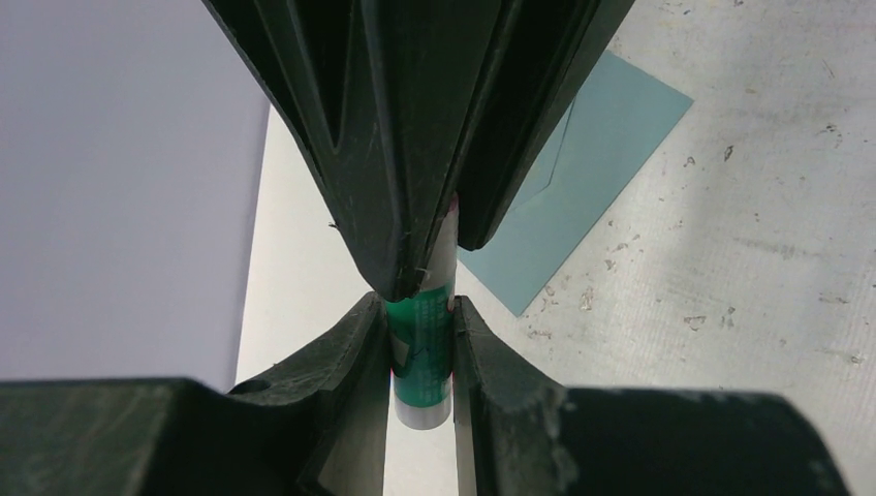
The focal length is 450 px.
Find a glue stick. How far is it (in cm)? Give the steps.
Position in the image: (420, 314)
Edges: (387, 311), (451, 313)
Size in pixels = sqrt((451 - 387)^2 + (313 - 311)^2) = 64 px
Real size ≈ 1.7 cm
Depth = focal length * real size / size in pixels = 450 * 1.7 / 64 = 12.0 cm
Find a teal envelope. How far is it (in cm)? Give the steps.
Position in the image: (625, 113)
Edges: (486, 284), (649, 76)
Size in pixels = sqrt((649 - 486)^2 + (284 - 76)^2) = 264 px
Real size ≈ 21.8 cm
Depth = focal length * real size / size in pixels = 450 * 21.8 / 264 = 37.2 cm
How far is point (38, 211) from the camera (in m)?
0.45
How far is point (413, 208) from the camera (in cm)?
8.1
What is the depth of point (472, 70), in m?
0.06
